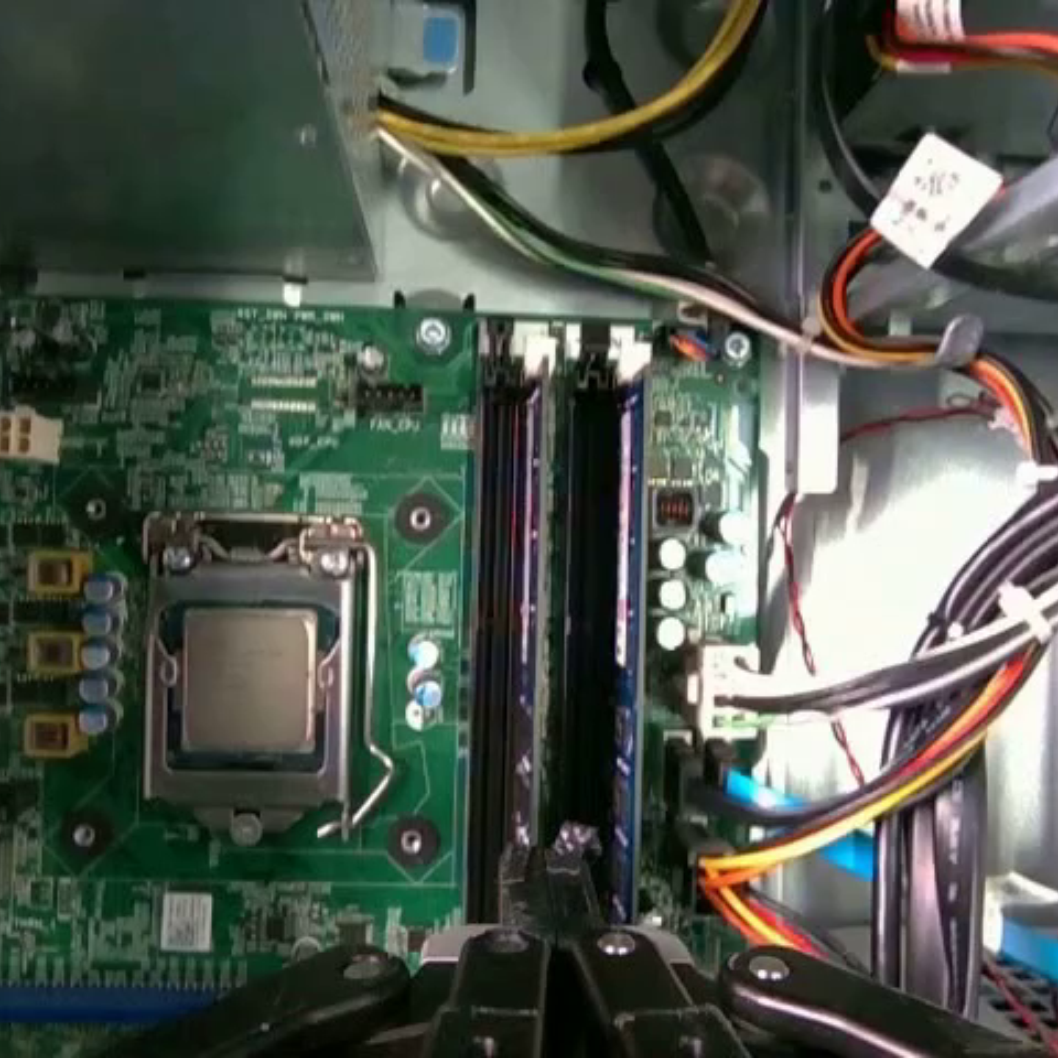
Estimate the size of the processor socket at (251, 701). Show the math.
Real span: about 3.3 cm
Endpoints: (251, 609), (251, 754)
Span in the image = 754 - 609 = 145 px
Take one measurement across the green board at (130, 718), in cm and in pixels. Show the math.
Real span: about 15.9 cm
Endpoints: (129, 987), (133, 303)
Span in the image = sqrt((133 - 129)^2 + (987 - 303)^2) = 684 px
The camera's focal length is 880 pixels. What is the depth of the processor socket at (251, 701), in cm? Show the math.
Depth = focal length * real span / span in the image = 880 * 3.3 / 145 = 20.0 cm
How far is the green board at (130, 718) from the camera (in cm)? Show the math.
Depth = focal length * real span / span in the image = 880 * 15.9 / 684 = 20.5 cm
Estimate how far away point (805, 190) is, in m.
0.22
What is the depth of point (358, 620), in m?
0.20
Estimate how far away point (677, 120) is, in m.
0.17
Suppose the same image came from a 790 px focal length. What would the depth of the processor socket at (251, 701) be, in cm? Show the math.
Depth = focal length * real span / span in the image = 790 * 3.3 / 145 = 18.0 cm
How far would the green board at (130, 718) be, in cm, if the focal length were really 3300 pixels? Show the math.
Depth = focal length * real span / span in the image = 3300 * 15.9 / 684 = 76.7 cm
